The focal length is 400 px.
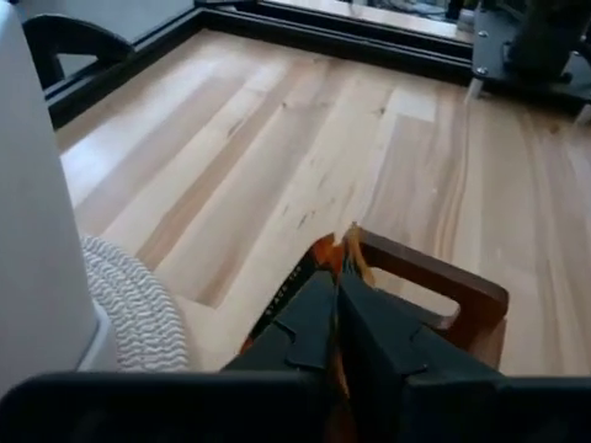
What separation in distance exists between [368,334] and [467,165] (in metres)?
0.28

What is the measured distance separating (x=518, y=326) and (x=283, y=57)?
34.9 centimetres

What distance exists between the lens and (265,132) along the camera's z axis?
329mm

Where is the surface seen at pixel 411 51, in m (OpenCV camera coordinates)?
(0.126, -0.185, 0.428)

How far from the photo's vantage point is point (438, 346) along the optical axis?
66 mm

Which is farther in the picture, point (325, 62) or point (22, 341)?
point (325, 62)

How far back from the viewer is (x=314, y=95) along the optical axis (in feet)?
1.24

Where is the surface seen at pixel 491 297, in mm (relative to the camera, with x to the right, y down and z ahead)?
(72, 28, 143)

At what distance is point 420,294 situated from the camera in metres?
0.22

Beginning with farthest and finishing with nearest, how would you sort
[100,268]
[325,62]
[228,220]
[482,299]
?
[325,62] > [228,220] > [100,268] > [482,299]

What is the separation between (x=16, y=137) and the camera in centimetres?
9.9

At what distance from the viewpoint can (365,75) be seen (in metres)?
0.41

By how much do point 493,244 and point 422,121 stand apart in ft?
0.48

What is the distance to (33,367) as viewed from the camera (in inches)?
4.67

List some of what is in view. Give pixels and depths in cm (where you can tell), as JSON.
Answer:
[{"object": "orange sachet", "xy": [339, 250]}, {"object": "woven mat", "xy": [137, 307], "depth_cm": 20.0}]

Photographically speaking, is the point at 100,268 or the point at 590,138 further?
the point at 590,138

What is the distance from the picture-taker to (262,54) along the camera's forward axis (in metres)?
0.43

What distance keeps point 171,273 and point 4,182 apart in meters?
0.14
